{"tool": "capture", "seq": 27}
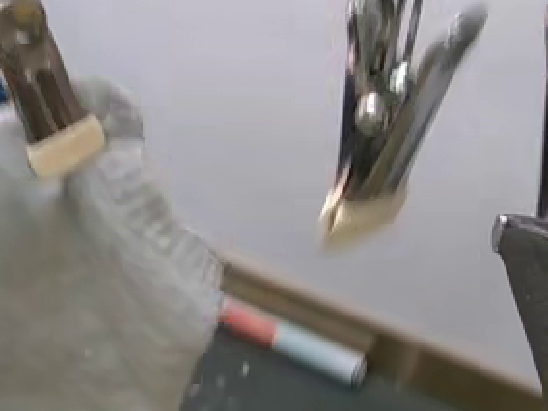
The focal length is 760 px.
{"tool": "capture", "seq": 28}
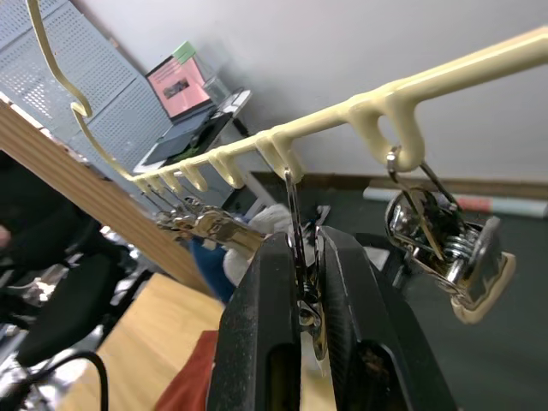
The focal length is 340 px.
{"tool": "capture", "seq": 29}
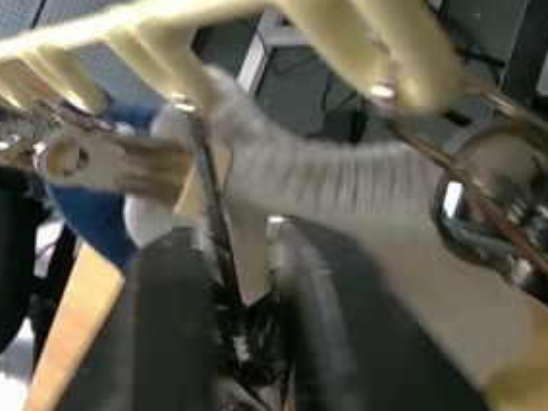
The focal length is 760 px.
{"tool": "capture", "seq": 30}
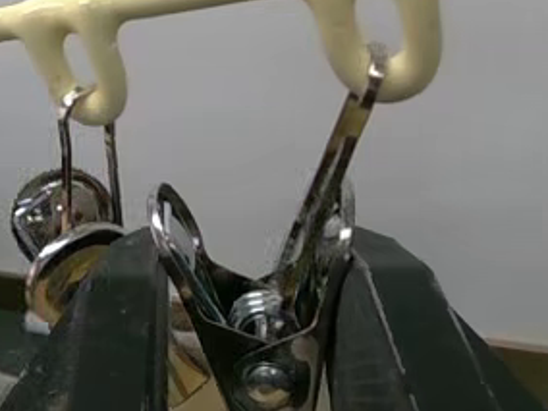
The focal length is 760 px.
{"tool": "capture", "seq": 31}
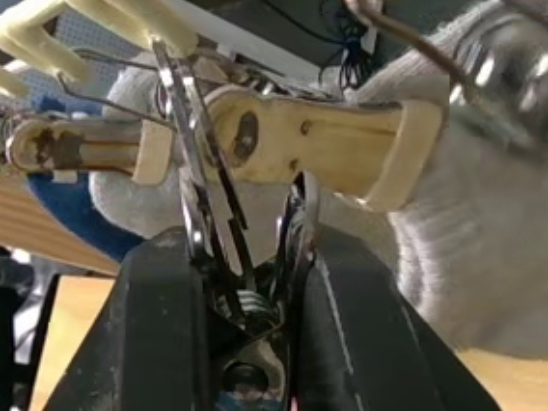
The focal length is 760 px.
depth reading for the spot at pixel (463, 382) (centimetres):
7.4
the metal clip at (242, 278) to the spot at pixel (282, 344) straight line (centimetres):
0.9
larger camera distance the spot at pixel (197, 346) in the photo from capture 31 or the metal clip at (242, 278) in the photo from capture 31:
metal clip at (242, 278) in the photo from capture 31
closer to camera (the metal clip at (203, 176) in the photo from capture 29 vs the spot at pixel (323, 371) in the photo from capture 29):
spot at pixel (323, 371) in the photo from capture 29
